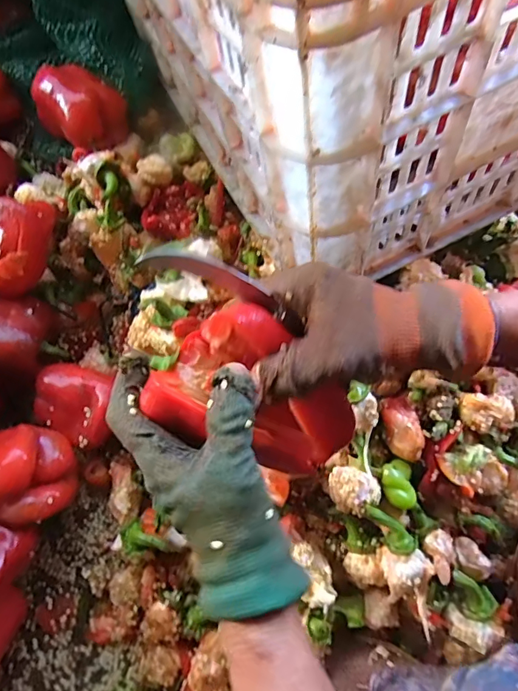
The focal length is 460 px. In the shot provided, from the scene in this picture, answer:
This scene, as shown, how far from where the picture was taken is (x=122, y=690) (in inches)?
16.94

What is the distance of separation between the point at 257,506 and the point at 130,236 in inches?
12.10

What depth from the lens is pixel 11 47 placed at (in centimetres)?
49.6

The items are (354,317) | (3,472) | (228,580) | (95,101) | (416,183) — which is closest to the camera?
(228,580)

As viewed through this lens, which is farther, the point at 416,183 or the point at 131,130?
the point at 131,130

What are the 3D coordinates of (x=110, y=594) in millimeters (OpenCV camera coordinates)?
(-141, 235, 439)

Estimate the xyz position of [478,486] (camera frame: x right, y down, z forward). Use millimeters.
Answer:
(182, 117, 395)

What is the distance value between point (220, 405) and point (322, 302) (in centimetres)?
7.9

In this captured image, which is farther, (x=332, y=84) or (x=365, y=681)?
(x=365, y=681)

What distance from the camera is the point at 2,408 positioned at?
0.46 metres

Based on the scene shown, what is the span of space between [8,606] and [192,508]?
27.8 centimetres

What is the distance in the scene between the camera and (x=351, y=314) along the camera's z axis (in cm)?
25.4

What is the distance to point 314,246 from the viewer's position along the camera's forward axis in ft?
1.18

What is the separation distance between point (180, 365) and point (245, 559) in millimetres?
112

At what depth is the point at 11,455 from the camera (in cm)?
39.0

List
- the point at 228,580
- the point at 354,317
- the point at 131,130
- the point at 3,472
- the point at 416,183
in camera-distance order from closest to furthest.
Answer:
the point at 228,580
the point at 354,317
the point at 416,183
the point at 3,472
the point at 131,130

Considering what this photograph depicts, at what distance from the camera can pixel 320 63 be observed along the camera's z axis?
0.734 feet

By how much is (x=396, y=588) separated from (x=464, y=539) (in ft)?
0.26

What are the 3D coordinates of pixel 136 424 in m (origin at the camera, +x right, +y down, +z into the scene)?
(-0.068, 0.044, 0.255)

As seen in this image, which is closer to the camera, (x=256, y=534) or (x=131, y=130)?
(x=256, y=534)

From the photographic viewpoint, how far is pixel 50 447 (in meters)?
0.43

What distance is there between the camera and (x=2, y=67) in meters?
0.50

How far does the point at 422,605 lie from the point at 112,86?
582 mm
